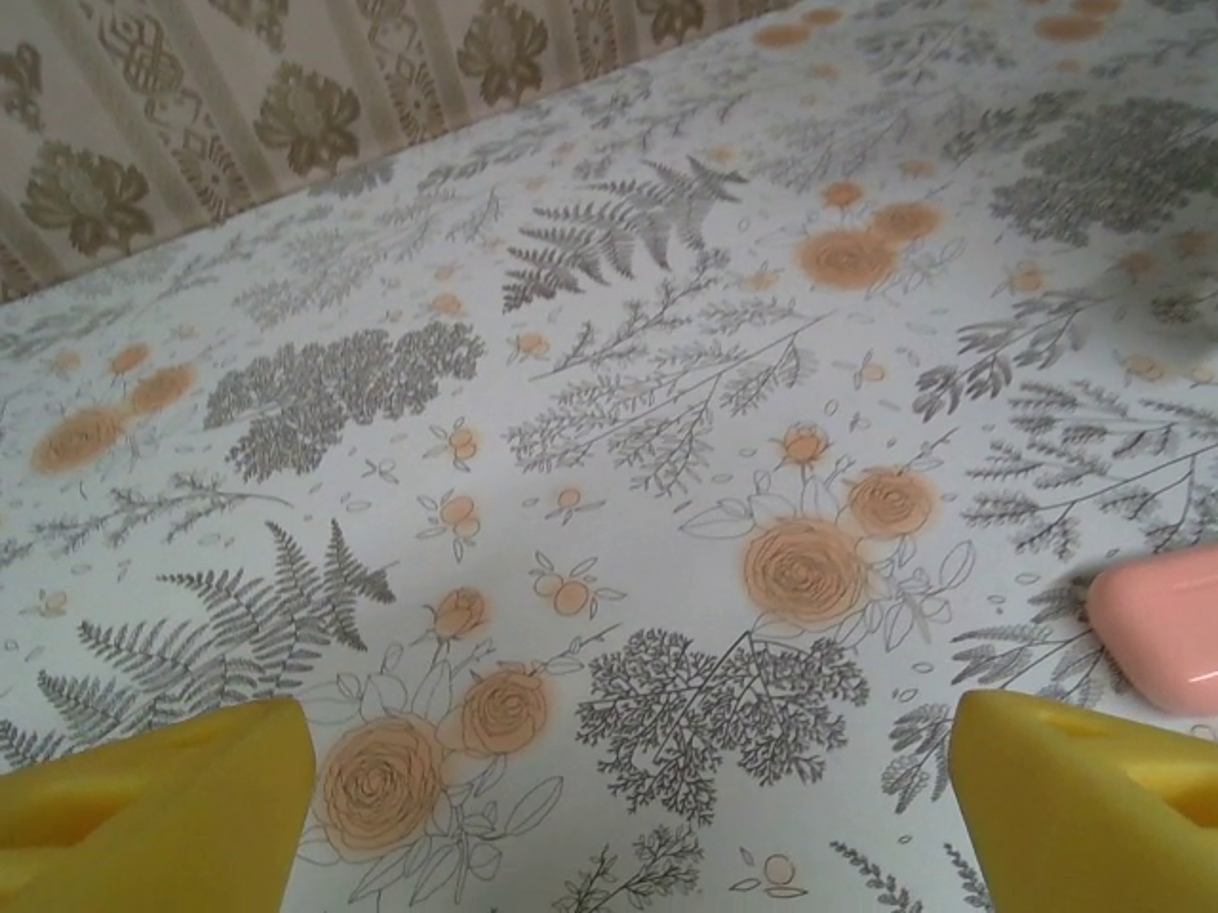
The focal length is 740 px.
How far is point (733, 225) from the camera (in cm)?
37.9
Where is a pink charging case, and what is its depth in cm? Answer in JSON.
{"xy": [1152, 607], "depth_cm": 20.1}
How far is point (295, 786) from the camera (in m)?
0.086
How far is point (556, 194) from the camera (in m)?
0.423
